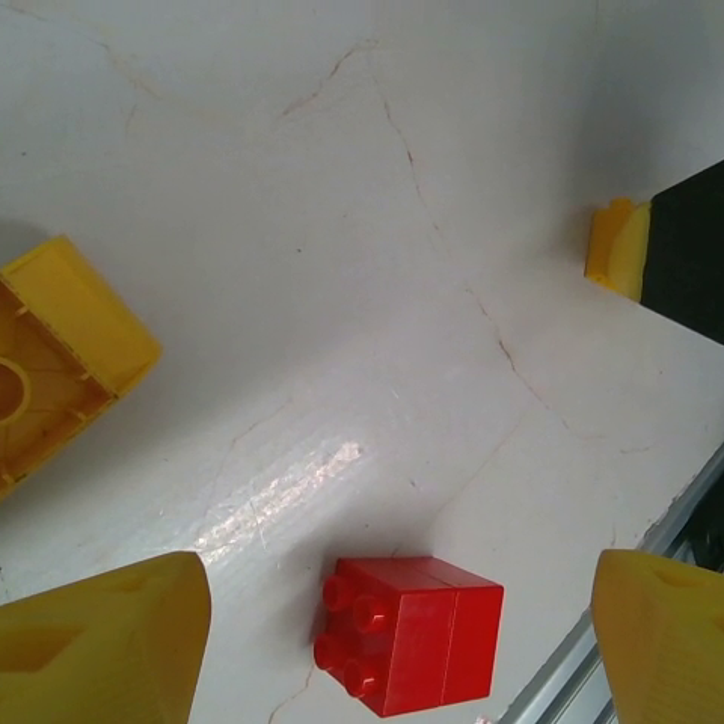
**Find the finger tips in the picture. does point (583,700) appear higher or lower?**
Point (583,700) is lower in the picture.

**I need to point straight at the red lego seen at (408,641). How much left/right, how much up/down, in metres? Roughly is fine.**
Go 0.00 metres to the right and 0.06 metres down.

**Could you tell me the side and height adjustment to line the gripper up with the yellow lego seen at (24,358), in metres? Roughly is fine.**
Move the gripper 0.07 metres to the left and 0.02 metres up.

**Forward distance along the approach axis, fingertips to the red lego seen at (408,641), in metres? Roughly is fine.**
About 0.04 metres, forward only.

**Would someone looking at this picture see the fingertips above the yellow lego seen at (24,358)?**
No.

